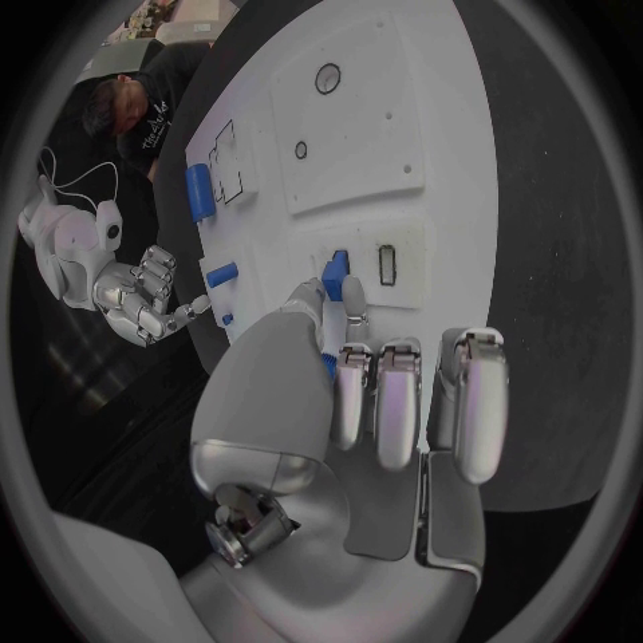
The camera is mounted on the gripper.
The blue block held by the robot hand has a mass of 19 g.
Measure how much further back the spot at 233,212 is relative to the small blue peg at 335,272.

8 cm.

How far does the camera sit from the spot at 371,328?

15 cm.

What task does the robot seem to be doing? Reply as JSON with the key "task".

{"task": "fitting blue pieces into matching holes in white boards"}

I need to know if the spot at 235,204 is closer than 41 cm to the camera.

Yes.

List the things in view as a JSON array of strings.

["robot hands", "white table", "white boards with holes", "blue block", "blue cylinders", "person in a dark shirt"]

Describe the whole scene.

A silvery robot hand holds a blue block over a white table, near white boards with dark-outlined holes. A second robot hand is at the left, near several loose blue pieces. A person in a dark shirt with white lettering is at the far side of the table.

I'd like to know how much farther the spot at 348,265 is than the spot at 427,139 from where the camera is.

6 cm.

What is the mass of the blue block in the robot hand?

The blue block has a mass of 19 g.

